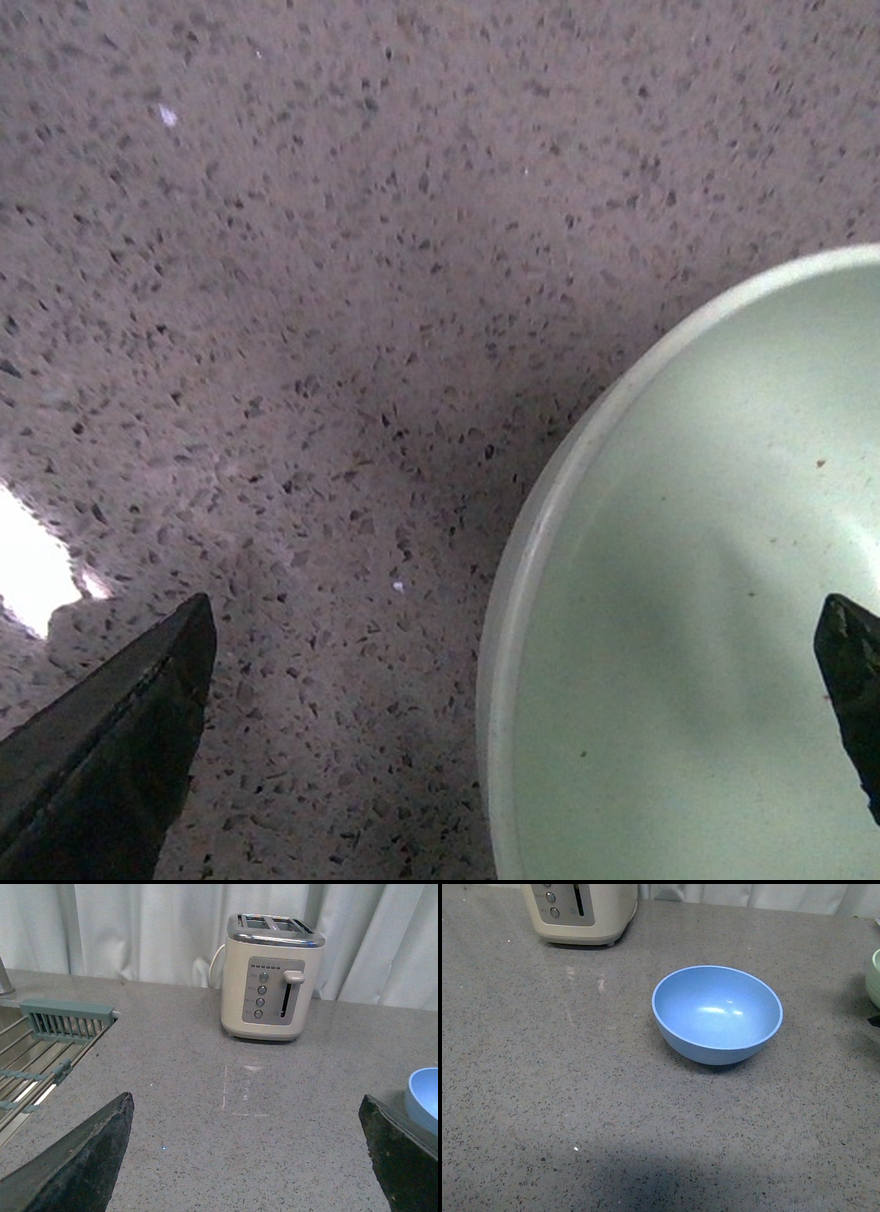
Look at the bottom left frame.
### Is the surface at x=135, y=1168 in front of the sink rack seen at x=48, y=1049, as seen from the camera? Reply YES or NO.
YES

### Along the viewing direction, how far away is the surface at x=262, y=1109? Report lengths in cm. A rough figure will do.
36 cm

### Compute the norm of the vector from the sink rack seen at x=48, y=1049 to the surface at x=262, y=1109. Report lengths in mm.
491 mm

